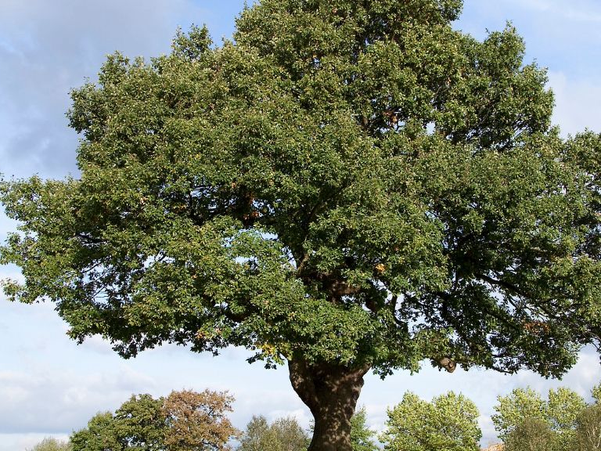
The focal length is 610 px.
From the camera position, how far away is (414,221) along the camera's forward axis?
19755 mm

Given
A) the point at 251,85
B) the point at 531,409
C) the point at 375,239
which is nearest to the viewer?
the point at 375,239

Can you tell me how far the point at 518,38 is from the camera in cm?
2559

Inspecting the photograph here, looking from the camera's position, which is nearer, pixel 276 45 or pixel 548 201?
pixel 548 201

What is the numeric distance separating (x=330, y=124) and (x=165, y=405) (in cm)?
4471

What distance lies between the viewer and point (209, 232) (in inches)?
769

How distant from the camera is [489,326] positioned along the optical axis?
80.3 feet

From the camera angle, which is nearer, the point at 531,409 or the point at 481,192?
the point at 481,192

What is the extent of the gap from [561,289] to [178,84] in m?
16.0

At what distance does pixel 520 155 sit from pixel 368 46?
7.62 meters

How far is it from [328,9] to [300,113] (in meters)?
6.78

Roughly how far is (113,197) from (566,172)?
1593 cm

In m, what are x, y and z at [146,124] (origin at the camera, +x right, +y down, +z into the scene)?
(-5.57, -3.65, 22.39)

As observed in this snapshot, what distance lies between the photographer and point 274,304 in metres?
19.2

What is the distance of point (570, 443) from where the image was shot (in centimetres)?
3977

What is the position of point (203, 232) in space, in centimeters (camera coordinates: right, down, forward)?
(-305, 23, 1941)

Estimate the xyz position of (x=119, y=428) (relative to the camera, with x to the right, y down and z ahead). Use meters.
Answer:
(-16.76, 18.81, 57.27)

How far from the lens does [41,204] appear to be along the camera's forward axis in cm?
2369

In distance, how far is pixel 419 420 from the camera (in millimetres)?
64225

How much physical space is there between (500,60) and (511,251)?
8.40m

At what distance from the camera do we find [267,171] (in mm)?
19905

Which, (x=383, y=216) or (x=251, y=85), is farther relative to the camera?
(x=251, y=85)

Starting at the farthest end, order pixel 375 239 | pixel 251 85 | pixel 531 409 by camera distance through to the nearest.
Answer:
1. pixel 531 409
2. pixel 251 85
3. pixel 375 239
